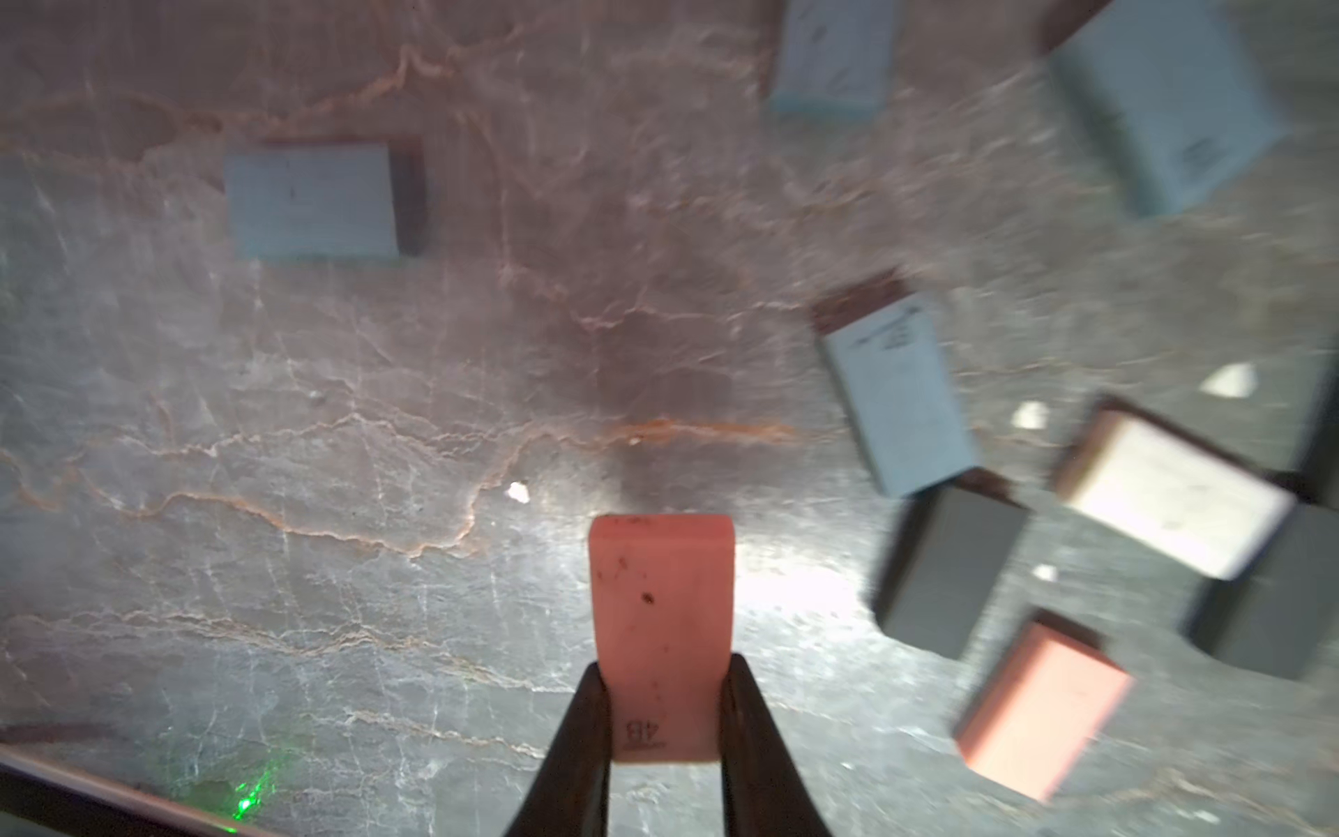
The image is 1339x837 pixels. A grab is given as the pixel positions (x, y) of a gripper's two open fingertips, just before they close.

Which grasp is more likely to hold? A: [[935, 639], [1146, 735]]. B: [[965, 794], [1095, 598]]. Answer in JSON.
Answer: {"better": "B", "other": "blocked"}

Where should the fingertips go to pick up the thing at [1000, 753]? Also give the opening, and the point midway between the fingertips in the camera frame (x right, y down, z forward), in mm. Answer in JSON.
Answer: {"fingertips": [[958, 670], [1100, 736]], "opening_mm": 47, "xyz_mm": [109, 80, 139]}

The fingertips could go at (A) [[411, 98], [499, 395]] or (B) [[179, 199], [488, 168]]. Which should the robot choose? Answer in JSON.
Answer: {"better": "B", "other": "slips"}

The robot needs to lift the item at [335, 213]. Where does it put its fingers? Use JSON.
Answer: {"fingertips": [[317, 110], [348, 303]]}

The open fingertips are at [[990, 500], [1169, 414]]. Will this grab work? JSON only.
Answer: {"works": false, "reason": "finger_hits_object"}

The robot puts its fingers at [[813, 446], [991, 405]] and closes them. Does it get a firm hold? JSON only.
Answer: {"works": true}

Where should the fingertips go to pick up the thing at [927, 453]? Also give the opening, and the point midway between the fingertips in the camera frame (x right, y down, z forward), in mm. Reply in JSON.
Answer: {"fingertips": [[824, 529], [1028, 402]], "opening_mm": 61, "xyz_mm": [70, 14, 128]}

